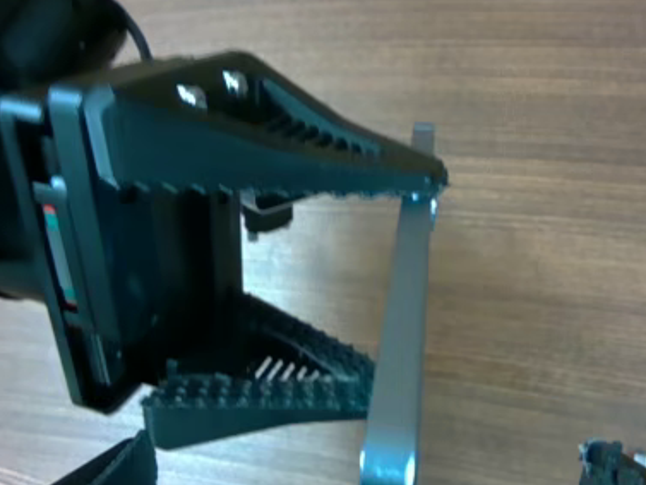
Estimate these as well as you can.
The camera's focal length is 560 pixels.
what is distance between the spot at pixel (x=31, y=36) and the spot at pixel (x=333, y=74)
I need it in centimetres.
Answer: Somewhere around 26.9 centimetres.
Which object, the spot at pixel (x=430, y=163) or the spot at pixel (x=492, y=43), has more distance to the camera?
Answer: The more distant is the spot at pixel (x=492, y=43).
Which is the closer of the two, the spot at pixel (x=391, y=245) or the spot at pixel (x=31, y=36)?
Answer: Looks like the spot at pixel (x=31, y=36).
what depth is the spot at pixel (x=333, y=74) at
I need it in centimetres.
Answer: Close to 45.0 centimetres.
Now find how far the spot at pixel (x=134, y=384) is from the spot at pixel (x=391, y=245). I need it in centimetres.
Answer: Straight line: 23.5 centimetres.
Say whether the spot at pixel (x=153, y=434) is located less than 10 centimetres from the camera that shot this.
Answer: No.
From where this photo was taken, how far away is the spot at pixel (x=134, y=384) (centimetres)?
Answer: 19.1 centimetres, roughly.
